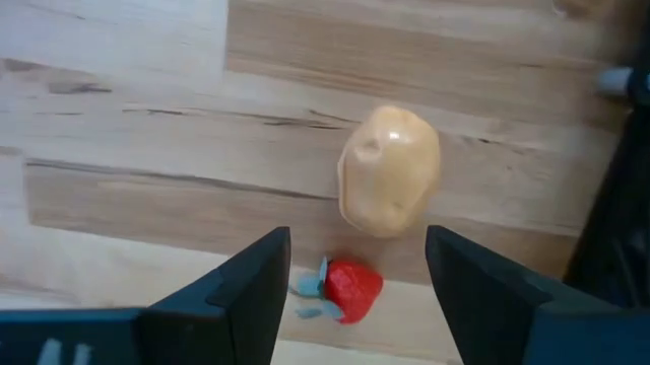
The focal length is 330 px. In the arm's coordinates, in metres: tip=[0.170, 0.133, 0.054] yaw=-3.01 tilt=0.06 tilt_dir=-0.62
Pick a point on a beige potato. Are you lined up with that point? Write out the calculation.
Beige potato: pixel (389, 162)
Spot straight below the gripper: (357, 199)
Error right in the picture ≈ 0.013 m
Error up in the picture ≈ 0.017 m
Picture right, in the arm's axes = (cos(yaw), sin(yaw)) = (cos(-3.01), sin(-3.01)) = (-0.991, -0.131)
Picture up, in the arm's axes = (-sin(yaw), cos(yaw)) = (0.131, -0.991)
Move = error right * picture right + error up * picture up = 0.013 * (-0.991, -0.131) + 0.017 * (0.131, -0.991) = (-0.011, -0.019) m
Target = tip + move = (0.170, 0.133) + (-0.011, -0.019) = (0.159, 0.114) m
Length of the move = sqrt((-0.011)^2 + (-0.019)^2) = 0.022 m
Lined up (within 0.02 m)? 0.022 >= 0.02, so no
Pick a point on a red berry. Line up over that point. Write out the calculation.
Red berry: pixel (352, 283)
Spot straight below the gripper: (357, 199)
Error right in the picture ≈ 0.000 m
Error up in the picture ≈ -0.047 m
Picture right, in the arm's axes = (cos(yaw), sin(yaw)) = (cos(-3.01), sin(-3.01)) = (-0.991, -0.131)
Picture up, in the arm's axes = (-sin(yaw), cos(yaw)) = (0.131, -0.991)
Move = error right * picture right + error up * picture up = 0.000 * (-0.991, -0.131) + (-0.047) * (0.131, -0.991) = (-0.006, 0.047) m
Target = tip + move = (0.170, 0.133) + (-0.006, 0.047) = (0.164, 0.180) m
Length of the move = sqrt((-0.006)^2 + 0.047^2) = 0.047 m
Lined up before moving (within 0.02 m)? 0.047 >= 0.02, so no
